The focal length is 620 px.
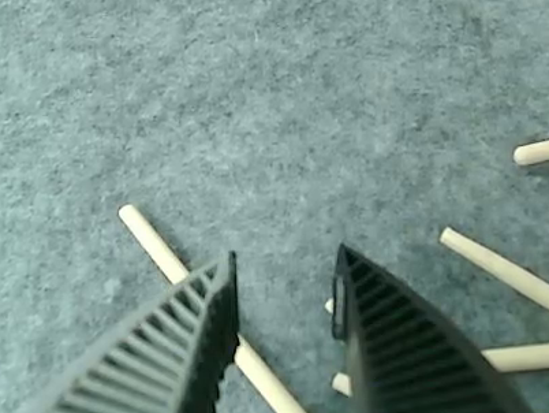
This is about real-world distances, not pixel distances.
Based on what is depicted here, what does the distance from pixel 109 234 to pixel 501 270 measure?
103 millimetres

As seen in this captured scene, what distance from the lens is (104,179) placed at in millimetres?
180

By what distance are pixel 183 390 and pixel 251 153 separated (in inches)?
3.68

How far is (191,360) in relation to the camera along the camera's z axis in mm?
98

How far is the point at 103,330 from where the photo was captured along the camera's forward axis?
0.165 metres

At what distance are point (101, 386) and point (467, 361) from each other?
5.4cm

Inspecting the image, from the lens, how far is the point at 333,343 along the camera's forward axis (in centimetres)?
15.4

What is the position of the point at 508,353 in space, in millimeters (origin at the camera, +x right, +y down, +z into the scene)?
(54, 33, 145)

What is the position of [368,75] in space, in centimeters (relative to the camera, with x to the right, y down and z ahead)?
(2.7, -3.8, 17.7)

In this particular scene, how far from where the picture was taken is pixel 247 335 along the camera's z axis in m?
0.159

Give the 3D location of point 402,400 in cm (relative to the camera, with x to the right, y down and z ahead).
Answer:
(1.8, 2.7, 9.0)

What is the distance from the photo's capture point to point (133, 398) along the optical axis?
90 millimetres

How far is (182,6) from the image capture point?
0.650 feet

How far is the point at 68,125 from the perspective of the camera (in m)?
0.188

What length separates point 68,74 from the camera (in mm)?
195

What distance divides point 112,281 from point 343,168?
0.069 m

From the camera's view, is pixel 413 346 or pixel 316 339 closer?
pixel 413 346

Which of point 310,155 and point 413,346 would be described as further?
point 310,155

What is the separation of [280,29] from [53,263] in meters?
0.095

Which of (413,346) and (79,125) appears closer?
(413,346)

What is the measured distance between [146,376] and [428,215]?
0.091m
